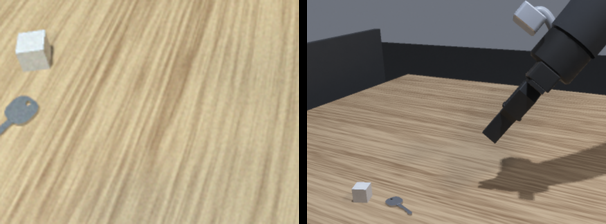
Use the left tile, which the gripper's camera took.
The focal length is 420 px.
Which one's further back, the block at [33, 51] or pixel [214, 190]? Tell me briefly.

Of the block at [33, 51] and pixel [214, 190], the camera is farther from the block at [33, 51].

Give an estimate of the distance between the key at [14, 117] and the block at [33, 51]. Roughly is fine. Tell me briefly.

The Euclidean distance from the key at [14, 117] to the block at [33, 51] measures 5 centimeters.

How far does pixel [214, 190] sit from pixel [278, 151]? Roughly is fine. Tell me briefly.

From pixel [278, 151] to pixel [214, 190] it is 5 centimeters.

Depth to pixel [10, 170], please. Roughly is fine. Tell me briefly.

Pixel [10, 170] is at a depth of 25 centimeters.

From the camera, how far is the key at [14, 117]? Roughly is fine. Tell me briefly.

The distance between the lens and the key at [14, 117] is 27 centimeters.

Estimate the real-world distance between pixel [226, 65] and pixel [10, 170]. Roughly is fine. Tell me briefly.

From pixel [226, 65] to pixel [10, 170] it is 16 centimeters.

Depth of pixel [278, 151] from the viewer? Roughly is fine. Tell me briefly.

Seen from the camera, pixel [278, 151] lies at a depth of 25 centimeters.

